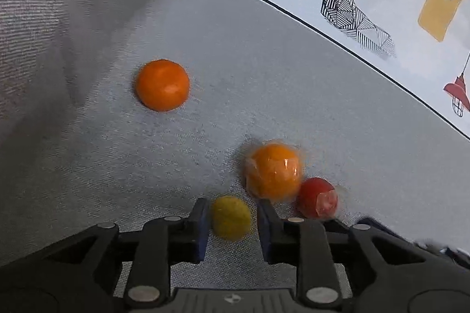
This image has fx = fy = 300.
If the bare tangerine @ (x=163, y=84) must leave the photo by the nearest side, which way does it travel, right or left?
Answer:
left
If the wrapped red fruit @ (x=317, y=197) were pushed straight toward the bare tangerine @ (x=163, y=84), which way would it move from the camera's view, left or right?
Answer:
left
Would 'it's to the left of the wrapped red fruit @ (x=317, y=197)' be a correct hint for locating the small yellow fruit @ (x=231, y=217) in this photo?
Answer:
yes
